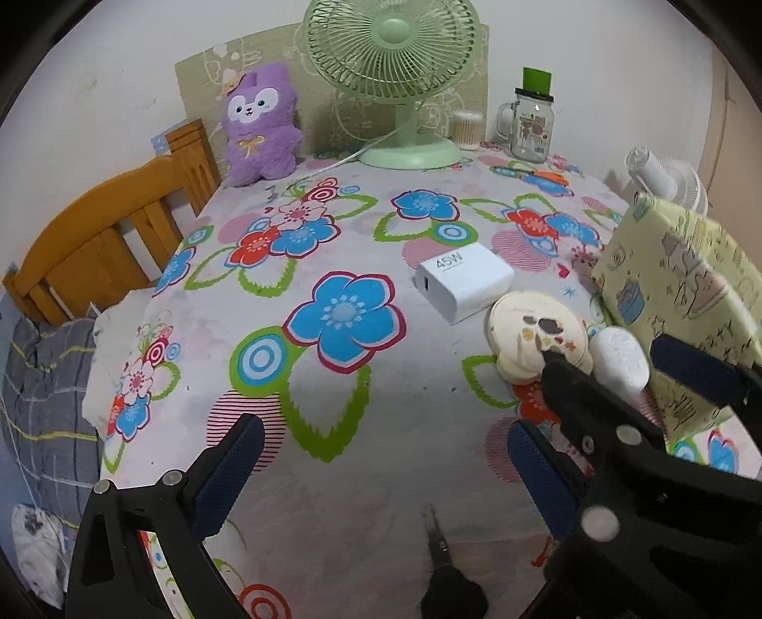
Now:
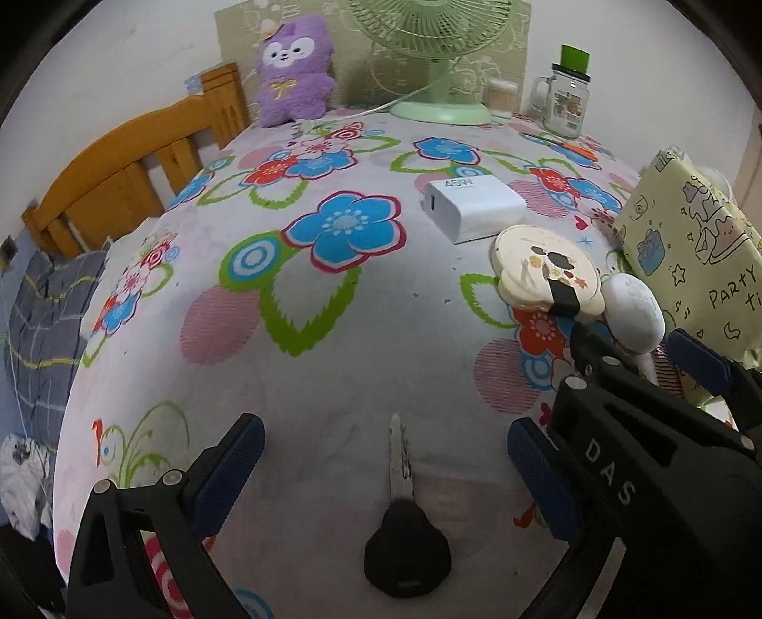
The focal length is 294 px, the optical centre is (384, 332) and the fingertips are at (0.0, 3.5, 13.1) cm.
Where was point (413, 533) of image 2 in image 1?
[455, 589]
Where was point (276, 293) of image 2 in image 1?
[294, 398]
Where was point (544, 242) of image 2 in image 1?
[533, 308]
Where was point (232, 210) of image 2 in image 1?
[224, 298]
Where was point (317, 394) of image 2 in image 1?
[355, 493]
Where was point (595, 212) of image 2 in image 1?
[575, 252]
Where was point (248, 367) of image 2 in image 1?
[285, 475]
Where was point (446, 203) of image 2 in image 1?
[441, 288]
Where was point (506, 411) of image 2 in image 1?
[515, 480]
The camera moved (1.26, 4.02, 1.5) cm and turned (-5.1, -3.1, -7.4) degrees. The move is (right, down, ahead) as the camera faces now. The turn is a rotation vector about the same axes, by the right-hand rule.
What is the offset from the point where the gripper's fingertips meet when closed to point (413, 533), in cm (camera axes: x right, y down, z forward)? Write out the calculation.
Same point in image 1: (455, 589)
Lens distortion: too large to triangulate
Depth ≈ 8.6 cm
Right of the camera ≈ 1.0 cm
Down from the camera ≈ 7.1 cm
From the fingertips = (right, down, depth) - fingertips = (1.0, 7.1, 8.6) - (0.0, 3.5, 13.1) = (1.0, 3.6, -4.5) cm
Between the fingers? no
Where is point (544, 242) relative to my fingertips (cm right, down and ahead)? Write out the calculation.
Same point in image 1: (533, 308)
Lens distortion: too large to triangulate
Depth ≈ 16.6 cm
Right of the camera ≈ 10.5 cm
Down from the camera ≈ -6.0 cm
From the fingertips = (right, down, depth) - fingertips = (10.5, -6.0, 16.6) - (0.0, 3.5, 13.1) = (10.5, -9.5, 3.5) cm
Between the fingers? no
